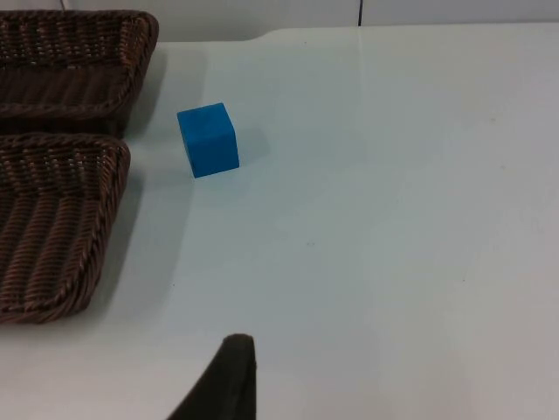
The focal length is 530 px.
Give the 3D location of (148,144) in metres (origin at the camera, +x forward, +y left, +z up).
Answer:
(0.584, 0.143, 0.088)

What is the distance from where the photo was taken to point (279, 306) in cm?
44.5

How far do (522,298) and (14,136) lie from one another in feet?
1.556

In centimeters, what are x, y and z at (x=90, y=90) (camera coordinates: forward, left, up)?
(62.3, 21.8, 15.6)

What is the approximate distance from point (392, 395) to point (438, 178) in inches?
9.25

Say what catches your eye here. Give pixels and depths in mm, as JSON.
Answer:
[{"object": "blue cube", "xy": [208, 139], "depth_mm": 515}]

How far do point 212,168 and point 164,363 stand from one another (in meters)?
0.211

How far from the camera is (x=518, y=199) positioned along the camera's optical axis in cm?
51.4

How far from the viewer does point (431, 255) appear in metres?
0.474

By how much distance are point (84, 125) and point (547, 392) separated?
468mm

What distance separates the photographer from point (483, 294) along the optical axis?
44.6 centimetres

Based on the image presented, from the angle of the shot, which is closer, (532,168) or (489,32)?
(532,168)

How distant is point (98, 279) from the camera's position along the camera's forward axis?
0.432 m

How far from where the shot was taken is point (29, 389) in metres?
0.407

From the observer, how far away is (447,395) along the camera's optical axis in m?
0.392

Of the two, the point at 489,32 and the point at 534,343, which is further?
the point at 489,32

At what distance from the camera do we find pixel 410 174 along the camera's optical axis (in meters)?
0.540
